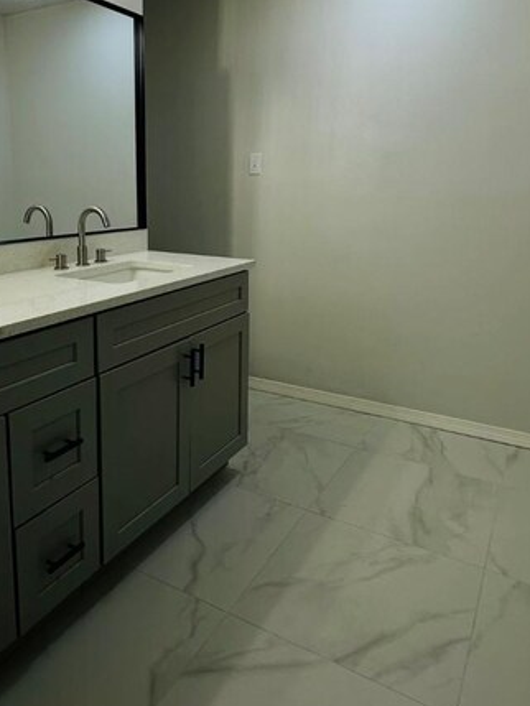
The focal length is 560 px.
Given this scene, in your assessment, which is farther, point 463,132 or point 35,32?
point 463,132

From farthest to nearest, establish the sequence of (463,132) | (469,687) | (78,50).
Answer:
(463,132), (78,50), (469,687)

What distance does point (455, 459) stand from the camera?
2.63 meters

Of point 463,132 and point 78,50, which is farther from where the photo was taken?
point 463,132

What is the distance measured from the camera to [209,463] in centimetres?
211

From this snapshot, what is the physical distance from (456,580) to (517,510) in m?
0.52

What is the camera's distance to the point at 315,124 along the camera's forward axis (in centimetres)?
277

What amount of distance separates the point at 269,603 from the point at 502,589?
70 cm

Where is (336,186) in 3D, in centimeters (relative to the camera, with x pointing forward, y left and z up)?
(282, -35, 87)

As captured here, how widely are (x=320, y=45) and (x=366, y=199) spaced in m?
0.81

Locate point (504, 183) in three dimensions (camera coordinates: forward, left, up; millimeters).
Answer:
(2502, -1026, 767)

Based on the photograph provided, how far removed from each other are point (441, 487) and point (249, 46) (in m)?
2.31

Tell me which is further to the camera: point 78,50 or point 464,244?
point 464,244

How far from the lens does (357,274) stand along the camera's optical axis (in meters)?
2.91

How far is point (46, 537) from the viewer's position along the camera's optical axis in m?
1.40

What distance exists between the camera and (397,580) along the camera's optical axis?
1883mm

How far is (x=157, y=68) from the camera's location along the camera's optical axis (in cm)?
302

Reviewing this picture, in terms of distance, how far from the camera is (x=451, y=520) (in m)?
2.20

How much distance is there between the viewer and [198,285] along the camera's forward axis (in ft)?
6.05

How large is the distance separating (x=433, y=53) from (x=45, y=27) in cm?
170

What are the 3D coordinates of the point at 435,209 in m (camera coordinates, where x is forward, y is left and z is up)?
(2.65, -0.78, 0.70)

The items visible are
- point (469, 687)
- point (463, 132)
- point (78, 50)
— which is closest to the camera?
point (469, 687)

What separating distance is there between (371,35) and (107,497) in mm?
2337
